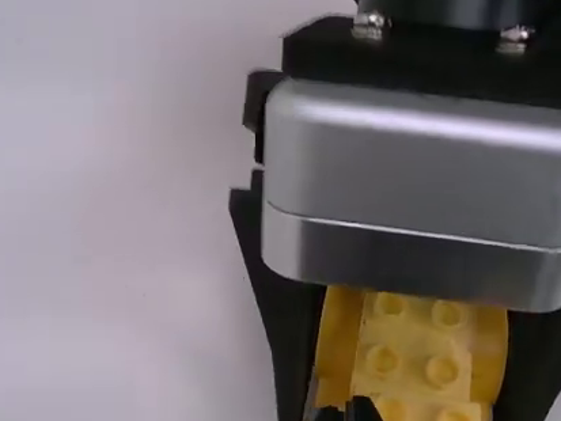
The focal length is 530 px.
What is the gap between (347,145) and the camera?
0.08 m

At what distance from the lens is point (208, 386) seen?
178 mm

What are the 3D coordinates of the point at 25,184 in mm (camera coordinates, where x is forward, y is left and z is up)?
(227, 102, 10)

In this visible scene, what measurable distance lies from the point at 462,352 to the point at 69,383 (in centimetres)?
12.9

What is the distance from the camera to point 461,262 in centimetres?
8.4

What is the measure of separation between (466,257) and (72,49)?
237mm

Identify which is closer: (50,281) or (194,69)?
(50,281)

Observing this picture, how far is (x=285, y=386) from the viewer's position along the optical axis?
14.3 centimetres

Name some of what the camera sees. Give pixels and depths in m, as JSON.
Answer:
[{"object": "yellow assembly", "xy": [420, 405], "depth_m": 0.131}]

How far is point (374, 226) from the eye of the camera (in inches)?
3.38

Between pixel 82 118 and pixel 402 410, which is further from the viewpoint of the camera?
pixel 82 118

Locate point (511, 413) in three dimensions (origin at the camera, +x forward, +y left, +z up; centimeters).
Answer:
(13.2, -6.1, -5.4)

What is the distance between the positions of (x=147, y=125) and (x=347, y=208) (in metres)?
0.17

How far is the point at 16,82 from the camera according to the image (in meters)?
0.26

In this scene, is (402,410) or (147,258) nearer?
(402,410)

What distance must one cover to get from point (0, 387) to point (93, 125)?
0.11 m

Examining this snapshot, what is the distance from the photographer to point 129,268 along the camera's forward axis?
0.667ft

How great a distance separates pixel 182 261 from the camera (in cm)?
20.3
